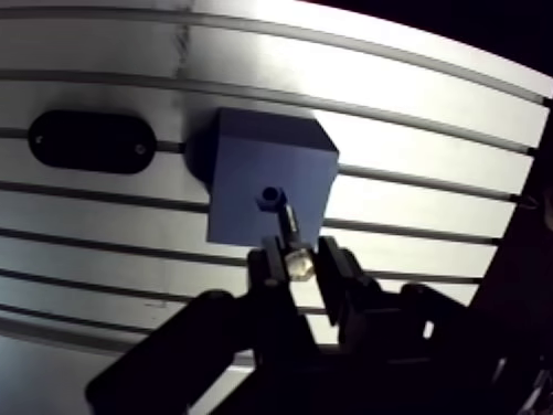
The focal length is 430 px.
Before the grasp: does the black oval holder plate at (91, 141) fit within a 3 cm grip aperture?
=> no
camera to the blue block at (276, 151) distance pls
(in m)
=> 0.251 m
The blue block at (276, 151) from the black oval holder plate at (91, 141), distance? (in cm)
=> 14.3 cm
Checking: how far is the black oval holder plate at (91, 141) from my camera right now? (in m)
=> 0.305 m
